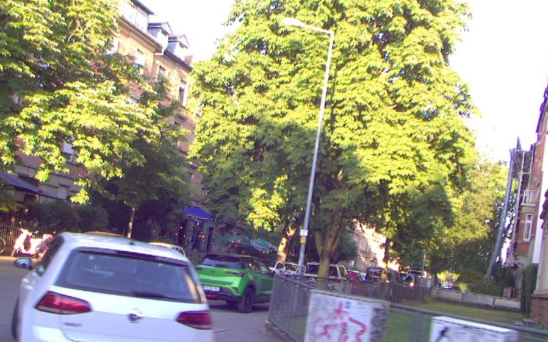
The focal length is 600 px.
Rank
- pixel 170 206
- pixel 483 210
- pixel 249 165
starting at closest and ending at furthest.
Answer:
pixel 249 165 → pixel 170 206 → pixel 483 210

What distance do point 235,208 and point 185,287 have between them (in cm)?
4354

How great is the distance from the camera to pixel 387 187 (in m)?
22.3

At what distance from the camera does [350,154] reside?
746 inches

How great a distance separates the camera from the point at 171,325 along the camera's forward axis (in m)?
4.92

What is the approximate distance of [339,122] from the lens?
20.6m

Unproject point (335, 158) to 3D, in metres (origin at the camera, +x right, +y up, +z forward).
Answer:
(2.25, 0.42, 22.54)

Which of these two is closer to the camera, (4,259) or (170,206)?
(4,259)

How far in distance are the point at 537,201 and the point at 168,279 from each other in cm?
4713

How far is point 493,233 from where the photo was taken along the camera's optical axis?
61428 millimetres

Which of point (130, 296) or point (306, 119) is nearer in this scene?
point (130, 296)

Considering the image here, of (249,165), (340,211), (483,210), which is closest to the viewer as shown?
(340,211)

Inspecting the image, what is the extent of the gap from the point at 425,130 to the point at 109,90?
10474mm

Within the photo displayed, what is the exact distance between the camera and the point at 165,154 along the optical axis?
2756cm

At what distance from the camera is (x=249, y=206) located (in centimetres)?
3961

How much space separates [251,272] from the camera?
1633 cm

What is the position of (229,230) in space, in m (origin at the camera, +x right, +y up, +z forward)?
(-4.47, -5.60, 58.97)

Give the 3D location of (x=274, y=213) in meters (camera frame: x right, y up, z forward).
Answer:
(0.03, -2.83, 41.12)

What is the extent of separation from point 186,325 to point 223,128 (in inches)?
637

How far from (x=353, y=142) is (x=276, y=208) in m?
18.5

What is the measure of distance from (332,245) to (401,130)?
467 centimetres

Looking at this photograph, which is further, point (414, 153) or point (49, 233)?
point (49, 233)

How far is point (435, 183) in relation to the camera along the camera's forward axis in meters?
20.4
